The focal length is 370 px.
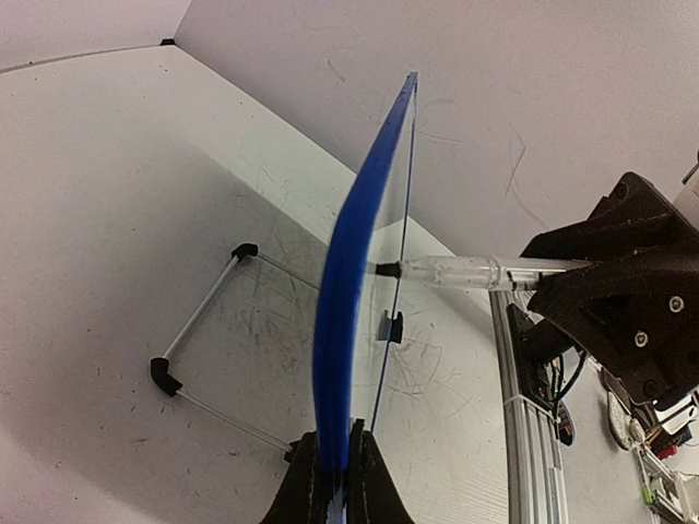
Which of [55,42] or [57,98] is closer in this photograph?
[57,98]

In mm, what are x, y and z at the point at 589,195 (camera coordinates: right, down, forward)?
(438, -104, 548)

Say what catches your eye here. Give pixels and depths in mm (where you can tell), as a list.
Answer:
- wire stand (202, 311)
- marker (470, 271): 92 mm

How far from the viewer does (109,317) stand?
0.206 m

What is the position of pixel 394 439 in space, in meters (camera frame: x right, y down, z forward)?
(0.045, 0.151, 0.278)

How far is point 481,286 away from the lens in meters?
0.095

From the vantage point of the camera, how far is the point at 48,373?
0.157 metres

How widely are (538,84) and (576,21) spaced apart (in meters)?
0.129

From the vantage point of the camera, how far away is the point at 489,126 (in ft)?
1.768

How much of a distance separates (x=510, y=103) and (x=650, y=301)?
19.83 inches

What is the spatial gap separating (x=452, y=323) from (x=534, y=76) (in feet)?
1.316

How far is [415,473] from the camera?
26.4 centimetres

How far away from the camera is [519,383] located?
0.437 metres

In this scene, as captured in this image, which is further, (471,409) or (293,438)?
(471,409)

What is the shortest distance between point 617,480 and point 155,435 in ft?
2.326

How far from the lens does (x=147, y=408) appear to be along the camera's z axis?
185 mm

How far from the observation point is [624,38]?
40.5 centimetres

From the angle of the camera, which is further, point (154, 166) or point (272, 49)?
point (272, 49)
